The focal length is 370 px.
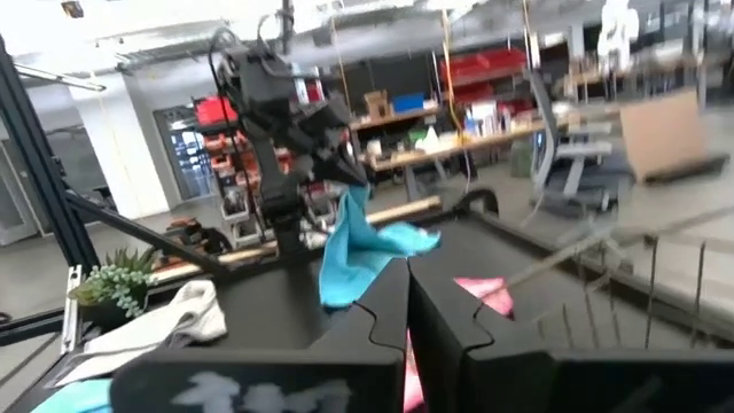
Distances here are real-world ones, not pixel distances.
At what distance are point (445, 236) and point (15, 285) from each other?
4.71m

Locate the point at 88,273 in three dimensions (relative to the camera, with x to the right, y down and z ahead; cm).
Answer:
(-50.5, 11.6, 66.1)

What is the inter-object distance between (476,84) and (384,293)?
580.3 centimetres

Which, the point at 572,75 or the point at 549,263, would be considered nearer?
the point at 549,263

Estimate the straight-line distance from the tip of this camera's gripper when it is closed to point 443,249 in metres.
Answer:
0.56

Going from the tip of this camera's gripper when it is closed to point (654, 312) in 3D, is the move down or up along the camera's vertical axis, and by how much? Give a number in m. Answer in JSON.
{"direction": "down", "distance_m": 0.088}

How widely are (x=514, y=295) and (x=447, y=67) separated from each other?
5.23 metres

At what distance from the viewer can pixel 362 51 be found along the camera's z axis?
5175mm

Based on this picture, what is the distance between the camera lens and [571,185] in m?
1.96

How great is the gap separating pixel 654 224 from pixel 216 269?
271.9 cm

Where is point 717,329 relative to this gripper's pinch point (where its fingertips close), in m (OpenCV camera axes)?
(0.301, 0.089, 0.219)

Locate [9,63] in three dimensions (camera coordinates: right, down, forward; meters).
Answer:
(-0.579, -0.235, 0.593)

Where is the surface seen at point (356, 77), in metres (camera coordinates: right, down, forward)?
(-0.181, -1.874, 5.253)

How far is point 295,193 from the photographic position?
2.333 feet

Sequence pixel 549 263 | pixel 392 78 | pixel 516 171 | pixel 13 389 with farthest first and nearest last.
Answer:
pixel 392 78, pixel 516 171, pixel 13 389, pixel 549 263

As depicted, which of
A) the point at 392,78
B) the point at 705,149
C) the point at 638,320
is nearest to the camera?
the point at 638,320

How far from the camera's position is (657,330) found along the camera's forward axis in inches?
13.99

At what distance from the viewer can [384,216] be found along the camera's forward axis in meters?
0.85

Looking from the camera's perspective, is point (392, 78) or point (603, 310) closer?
point (603, 310)

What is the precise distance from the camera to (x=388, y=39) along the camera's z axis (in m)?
5.19

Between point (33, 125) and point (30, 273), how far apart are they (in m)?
4.53

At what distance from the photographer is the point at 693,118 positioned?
3.16 meters

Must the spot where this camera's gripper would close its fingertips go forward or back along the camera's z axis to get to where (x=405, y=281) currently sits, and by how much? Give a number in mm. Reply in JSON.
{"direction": "back", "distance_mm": 24}

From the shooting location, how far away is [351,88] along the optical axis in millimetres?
5272

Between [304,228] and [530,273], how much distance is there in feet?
1.46

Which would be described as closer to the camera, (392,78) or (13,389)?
(13,389)

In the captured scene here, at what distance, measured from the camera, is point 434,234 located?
732 millimetres
